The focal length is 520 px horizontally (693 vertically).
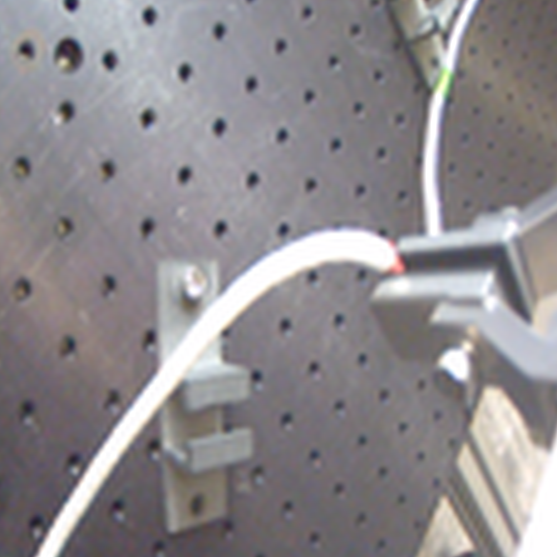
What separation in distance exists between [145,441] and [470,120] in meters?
0.275

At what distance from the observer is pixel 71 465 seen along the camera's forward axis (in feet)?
0.643

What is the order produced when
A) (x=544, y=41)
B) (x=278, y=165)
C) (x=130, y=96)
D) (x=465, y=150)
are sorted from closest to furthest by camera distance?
(x=130, y=96) → (x=278, y=165) → (x=465, y=150) → (x=544, y=41)

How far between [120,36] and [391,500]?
0.242m

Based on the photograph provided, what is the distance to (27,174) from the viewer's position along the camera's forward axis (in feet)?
0.631

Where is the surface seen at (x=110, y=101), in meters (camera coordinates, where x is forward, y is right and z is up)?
(0.200, -0.068, 0.055)

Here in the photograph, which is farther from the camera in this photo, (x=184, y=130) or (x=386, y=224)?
(x=386, y=224)

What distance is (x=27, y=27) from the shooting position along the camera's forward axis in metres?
0.178

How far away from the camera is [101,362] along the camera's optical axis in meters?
0.197

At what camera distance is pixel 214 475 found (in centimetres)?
22.4

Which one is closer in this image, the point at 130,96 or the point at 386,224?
the point at 130,96

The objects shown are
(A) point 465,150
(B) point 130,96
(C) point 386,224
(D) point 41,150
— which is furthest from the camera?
(A) point 465,150

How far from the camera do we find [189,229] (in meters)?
0.221

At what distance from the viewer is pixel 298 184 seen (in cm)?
25.6

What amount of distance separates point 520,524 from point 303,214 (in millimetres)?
366

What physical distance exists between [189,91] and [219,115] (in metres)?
0.016

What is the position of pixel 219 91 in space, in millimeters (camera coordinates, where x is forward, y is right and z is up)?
(229, -27, 64)

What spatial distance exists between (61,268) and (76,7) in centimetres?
8.6

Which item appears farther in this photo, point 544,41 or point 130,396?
point 544,41

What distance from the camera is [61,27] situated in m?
0.186

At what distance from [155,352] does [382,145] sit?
6.27 inches

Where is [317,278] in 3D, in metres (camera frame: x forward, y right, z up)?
(0.267, 0.020, 0.000)

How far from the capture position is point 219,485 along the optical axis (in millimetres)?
225
